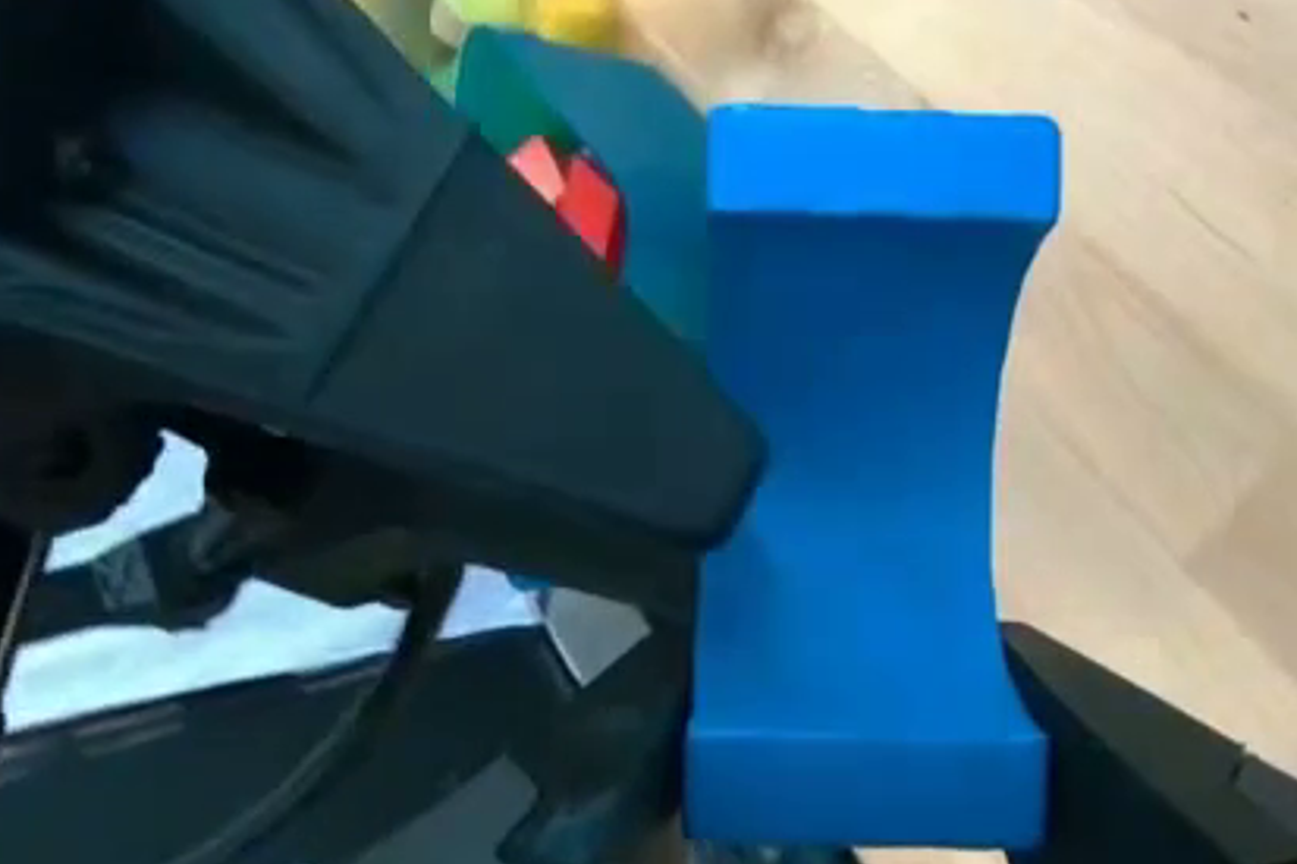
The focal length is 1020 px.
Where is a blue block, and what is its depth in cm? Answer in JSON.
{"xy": [874, 472], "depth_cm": 10.1}
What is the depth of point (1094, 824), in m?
0.081
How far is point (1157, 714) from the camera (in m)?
0.080
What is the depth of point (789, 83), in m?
0.329
